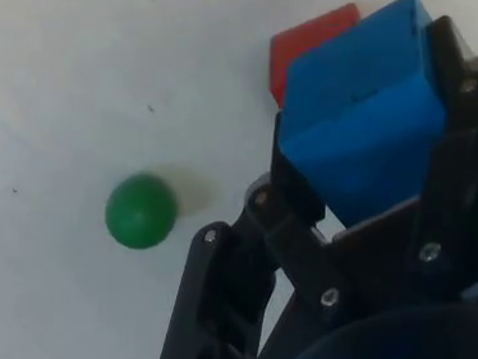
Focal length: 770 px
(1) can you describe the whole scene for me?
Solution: a black gripper with visible screws is holding a blue block over a pale surface. a green ball sits on the surface off to the left, and a red block is partly hidden behind the blue one. there are a few small dark marks on the surface too.
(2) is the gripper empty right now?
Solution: no, it's got a blue block in its fingers.
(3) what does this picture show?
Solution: a close-up of a black gripper holding a blue block above a light surface, with a green ball and a red block nearby.
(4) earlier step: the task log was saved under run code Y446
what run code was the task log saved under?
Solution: run code Y446
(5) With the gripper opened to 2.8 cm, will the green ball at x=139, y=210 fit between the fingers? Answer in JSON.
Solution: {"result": false}
